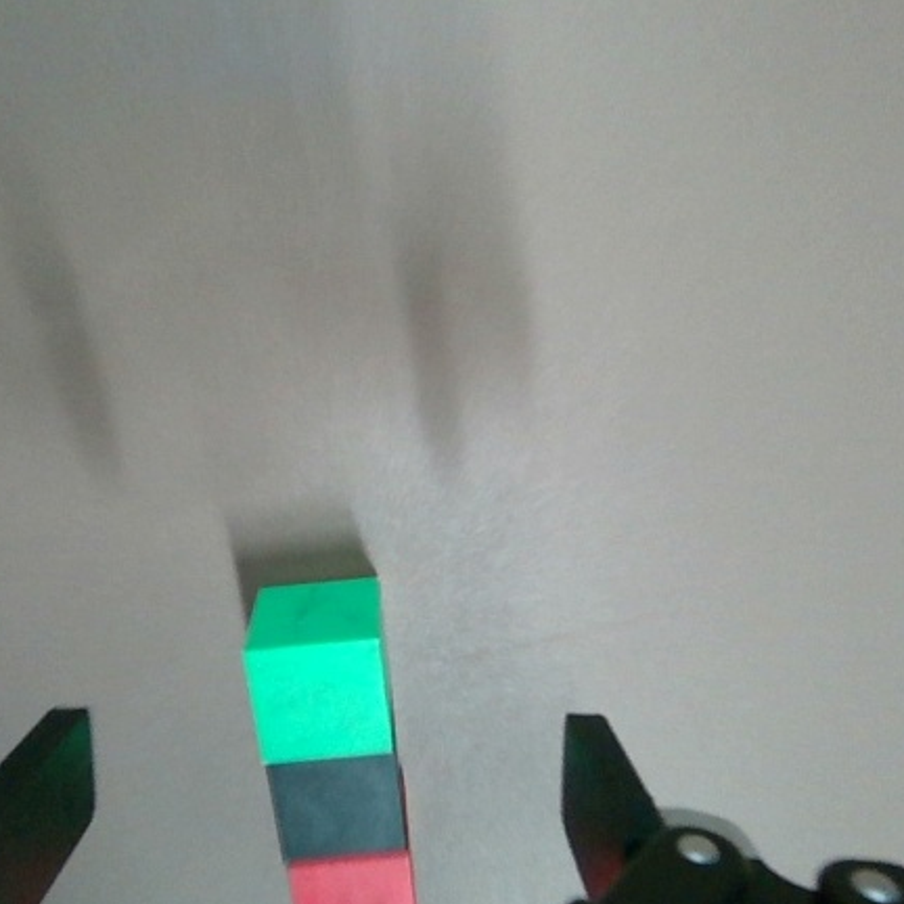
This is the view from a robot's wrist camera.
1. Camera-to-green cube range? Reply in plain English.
Relative to the camera, the green cube sits at a depth of 0.190 m.
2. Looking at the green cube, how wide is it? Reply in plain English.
The green cube measures 0.032 m across.
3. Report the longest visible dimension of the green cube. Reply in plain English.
At its longest, the green cube measures roughly 0.047 m.
